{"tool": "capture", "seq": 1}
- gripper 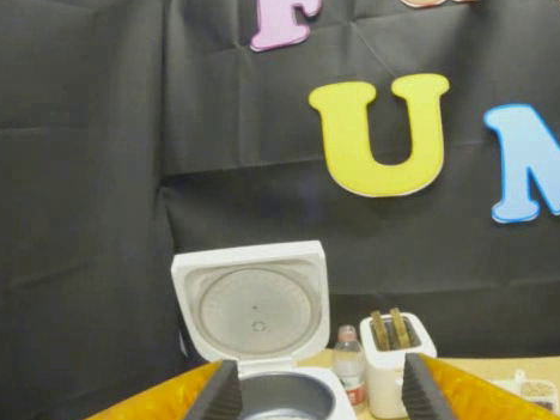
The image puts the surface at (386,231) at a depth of 965 mm.
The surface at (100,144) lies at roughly 1033 mm from the camera.
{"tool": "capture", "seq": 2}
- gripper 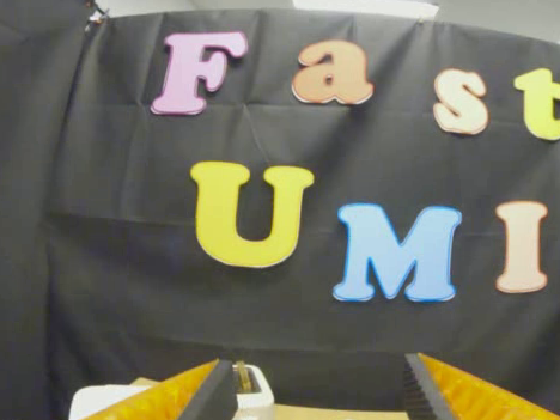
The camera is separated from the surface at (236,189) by 1135 mm.
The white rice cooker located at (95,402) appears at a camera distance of 646 mm.
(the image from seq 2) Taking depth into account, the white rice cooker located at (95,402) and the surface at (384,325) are 824 mm apart.
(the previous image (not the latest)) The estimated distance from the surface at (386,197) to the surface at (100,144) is 832 mm.
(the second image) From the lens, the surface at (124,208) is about 1167 mm away.
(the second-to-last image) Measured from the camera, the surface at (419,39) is 867 mm away.
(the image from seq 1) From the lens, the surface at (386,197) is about 953 mm away.
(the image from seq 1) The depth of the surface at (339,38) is 973 mm.
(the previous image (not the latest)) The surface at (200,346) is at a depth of 648 mm.
